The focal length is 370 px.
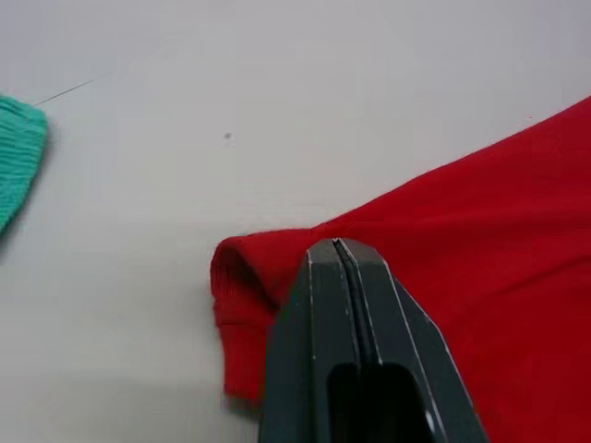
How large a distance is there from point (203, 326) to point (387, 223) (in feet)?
0.211

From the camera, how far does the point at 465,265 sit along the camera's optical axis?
0.112 metres

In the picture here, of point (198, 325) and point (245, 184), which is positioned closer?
point (198, 325)

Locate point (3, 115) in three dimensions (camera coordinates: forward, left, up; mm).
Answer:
(155, 126, 45)

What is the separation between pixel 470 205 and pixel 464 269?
25 millimetres

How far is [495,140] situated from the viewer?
0.136m

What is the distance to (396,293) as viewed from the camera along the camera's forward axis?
0.219 ft

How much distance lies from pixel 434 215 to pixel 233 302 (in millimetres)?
71

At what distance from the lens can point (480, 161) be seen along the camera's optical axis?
13.8 centimetres

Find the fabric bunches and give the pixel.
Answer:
[245,268]

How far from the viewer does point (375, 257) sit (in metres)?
0.076

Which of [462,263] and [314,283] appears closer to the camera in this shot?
[314,283]

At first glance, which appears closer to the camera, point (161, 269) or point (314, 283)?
point (314, 283)

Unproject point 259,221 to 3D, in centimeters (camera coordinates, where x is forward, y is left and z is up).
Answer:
(12.7, 1.3, 0.0)

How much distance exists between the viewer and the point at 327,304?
6.3 centimetres

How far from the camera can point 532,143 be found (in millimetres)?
144

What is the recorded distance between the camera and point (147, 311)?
0.367ft

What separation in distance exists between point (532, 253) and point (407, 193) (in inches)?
1.73
